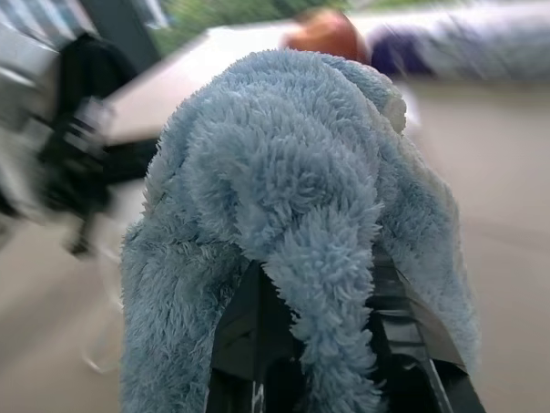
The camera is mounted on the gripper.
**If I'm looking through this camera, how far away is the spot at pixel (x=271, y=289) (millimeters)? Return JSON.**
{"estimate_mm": 64}

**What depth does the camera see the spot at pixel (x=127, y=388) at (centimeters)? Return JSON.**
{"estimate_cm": 8.8}

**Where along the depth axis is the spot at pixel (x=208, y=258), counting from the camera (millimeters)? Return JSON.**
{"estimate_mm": 87}

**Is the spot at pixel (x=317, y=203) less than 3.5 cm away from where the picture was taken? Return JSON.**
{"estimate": false}

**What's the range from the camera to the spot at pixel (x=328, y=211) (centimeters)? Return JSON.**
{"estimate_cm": 6.5}

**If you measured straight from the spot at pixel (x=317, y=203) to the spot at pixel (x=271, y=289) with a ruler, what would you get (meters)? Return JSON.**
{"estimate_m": 0.017}

